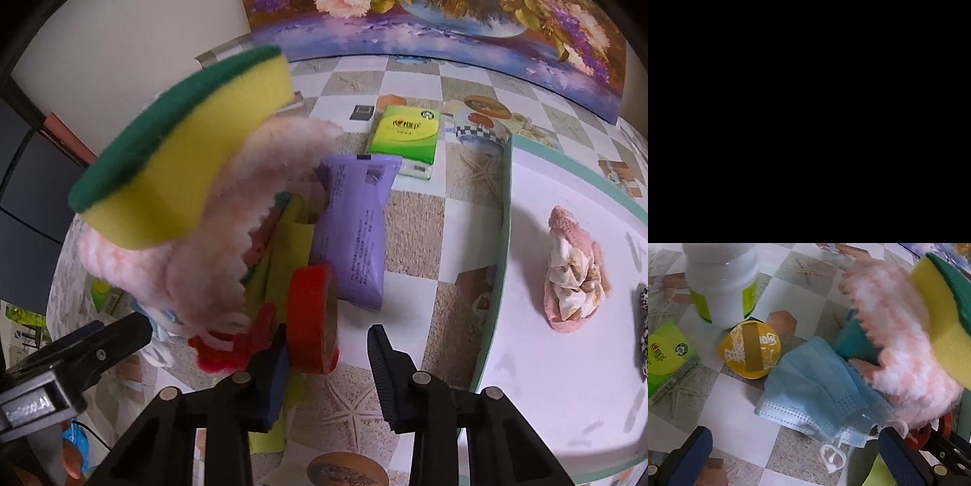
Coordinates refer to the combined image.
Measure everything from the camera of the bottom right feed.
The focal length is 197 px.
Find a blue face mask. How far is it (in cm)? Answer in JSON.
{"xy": [820, 395], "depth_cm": 12.9}
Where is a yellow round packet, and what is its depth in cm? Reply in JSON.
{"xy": [751, 349], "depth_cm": 15.9}
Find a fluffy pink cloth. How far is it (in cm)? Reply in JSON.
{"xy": [900, 357], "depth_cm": 7.3}
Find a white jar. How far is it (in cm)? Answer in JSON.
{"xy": [721, 263], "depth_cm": 10.2}
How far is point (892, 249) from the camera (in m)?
0.280
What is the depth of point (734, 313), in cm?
15.1
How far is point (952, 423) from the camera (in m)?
0.198
